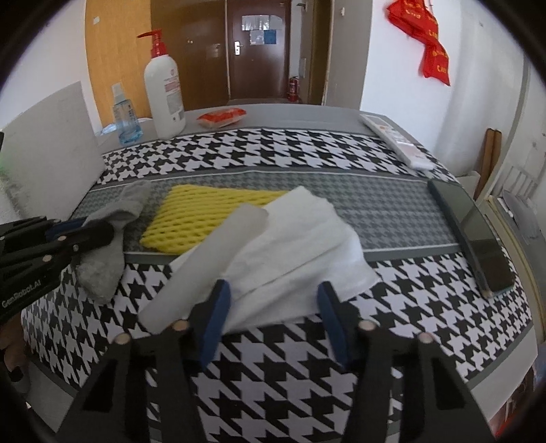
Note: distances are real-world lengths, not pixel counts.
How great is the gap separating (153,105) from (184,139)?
0.083m

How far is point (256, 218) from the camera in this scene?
135mm

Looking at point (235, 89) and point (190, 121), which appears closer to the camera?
point (190, 121)

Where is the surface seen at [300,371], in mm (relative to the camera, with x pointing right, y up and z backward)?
(15, -77, -95)

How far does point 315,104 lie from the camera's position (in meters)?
2.280

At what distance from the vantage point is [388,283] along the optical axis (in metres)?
0.130

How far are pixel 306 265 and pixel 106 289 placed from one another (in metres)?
0.142

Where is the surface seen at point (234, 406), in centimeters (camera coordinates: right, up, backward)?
(-2.1, -9.3, -8.1)

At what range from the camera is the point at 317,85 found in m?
2.082

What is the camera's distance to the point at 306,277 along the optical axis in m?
0.120

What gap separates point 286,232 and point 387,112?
1.363m

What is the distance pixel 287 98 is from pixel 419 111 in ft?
8.704

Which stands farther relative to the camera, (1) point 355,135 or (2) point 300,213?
(1) point 355,135

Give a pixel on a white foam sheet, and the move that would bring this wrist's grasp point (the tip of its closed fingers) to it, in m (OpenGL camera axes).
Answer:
(204, 265), offset (-0.043, 0.016, 0.008)

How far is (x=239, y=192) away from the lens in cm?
17.1

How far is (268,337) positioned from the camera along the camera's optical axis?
0.358ft

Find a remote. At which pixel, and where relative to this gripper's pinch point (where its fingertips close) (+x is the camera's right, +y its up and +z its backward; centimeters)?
(398, 144), offset (18.3, 16.5, -12.0)

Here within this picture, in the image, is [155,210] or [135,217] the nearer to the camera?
[135,217]

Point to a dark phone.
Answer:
(474, 235)

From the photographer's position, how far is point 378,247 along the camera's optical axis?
0.151m
